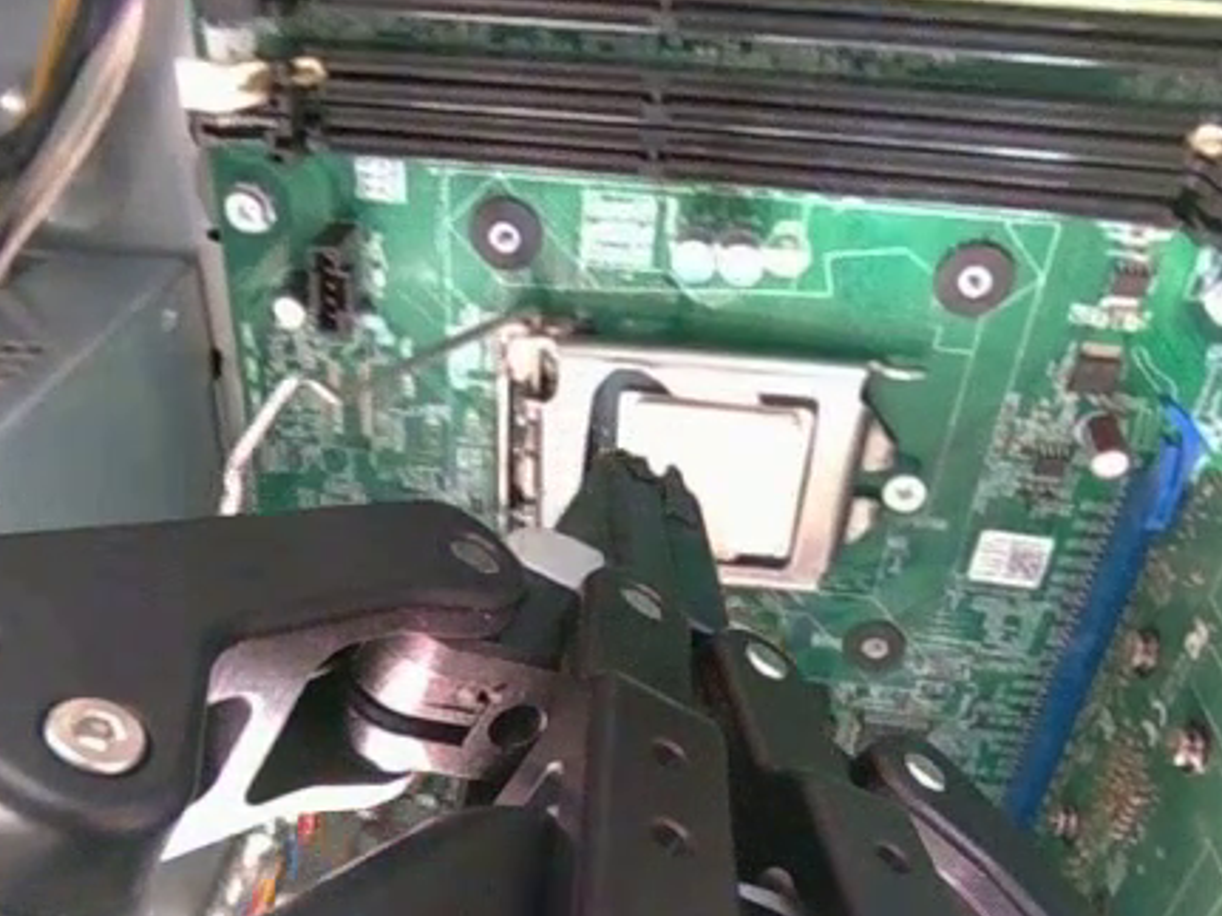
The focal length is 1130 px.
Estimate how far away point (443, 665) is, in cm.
11.0
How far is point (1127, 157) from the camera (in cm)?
15.8
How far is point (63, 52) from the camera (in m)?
0.17
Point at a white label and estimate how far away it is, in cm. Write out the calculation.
Pixel: (1010, 562)
Endpoints: (973, 554), (1046, 565)
Apparent span = √((1046 - 973)² + (565 - 554)²) = 74 px
Actual span ≈ 1.3 cm
Depth = focal length × actual span / apparent span = 1130 × 1.3 / 74 = 19.9 cm
